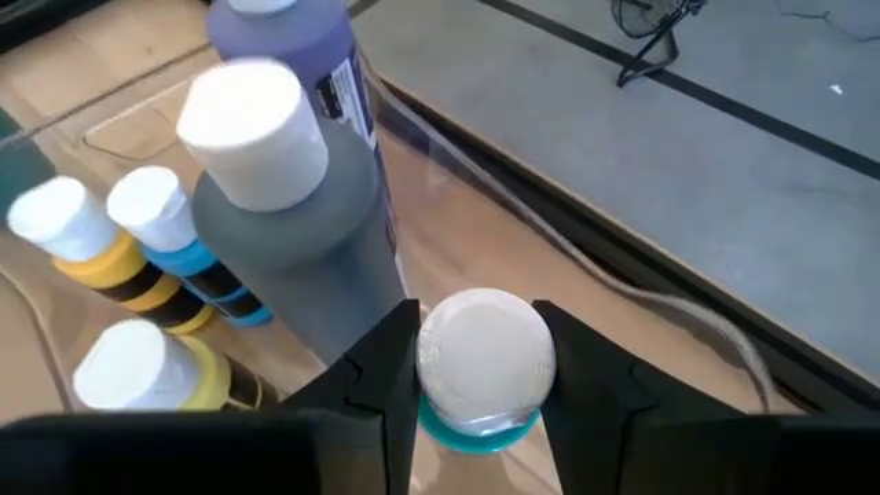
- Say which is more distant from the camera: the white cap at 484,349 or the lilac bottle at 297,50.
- the lilac bottle
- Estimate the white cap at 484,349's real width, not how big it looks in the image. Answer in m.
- approx. 0.026 m
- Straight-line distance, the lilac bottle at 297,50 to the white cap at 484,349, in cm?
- approx. 11.9 cm
